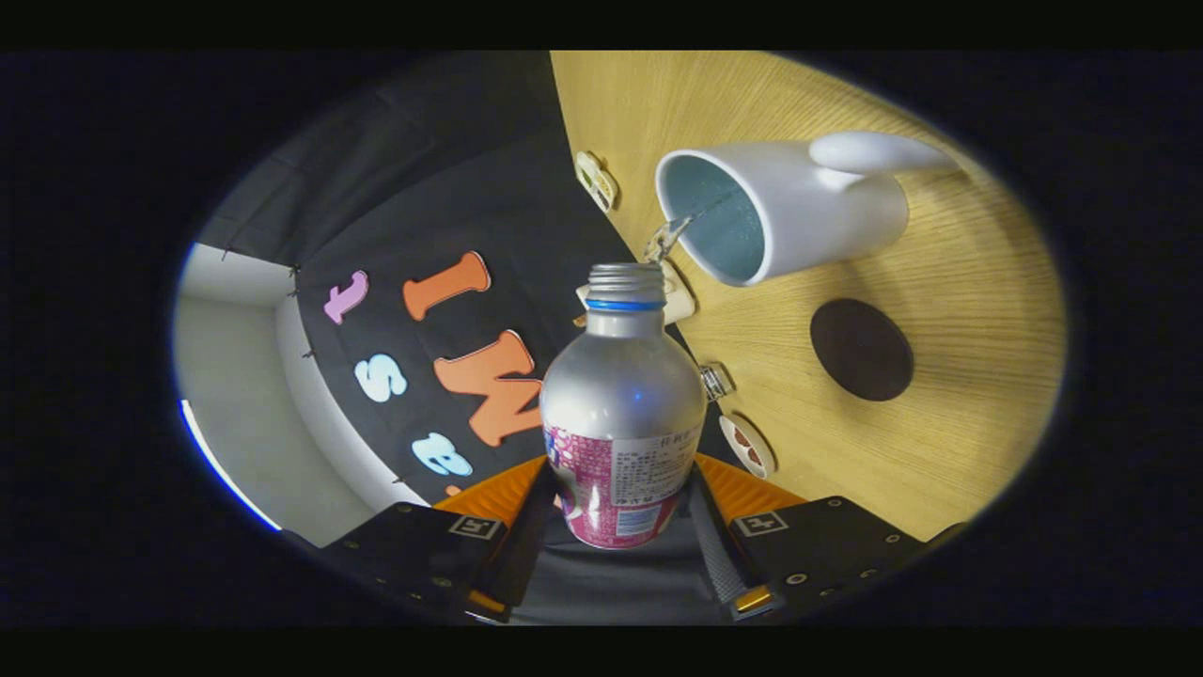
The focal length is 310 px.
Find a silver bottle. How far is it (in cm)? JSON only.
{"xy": [624, 393], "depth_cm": 9.5}
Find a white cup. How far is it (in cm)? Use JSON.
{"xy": [812, 212], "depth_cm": 6.6}
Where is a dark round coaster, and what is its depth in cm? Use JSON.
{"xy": [862, 349], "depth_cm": 14.3}
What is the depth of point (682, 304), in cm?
42.2
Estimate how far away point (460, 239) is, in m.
0.73
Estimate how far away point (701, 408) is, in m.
0.11
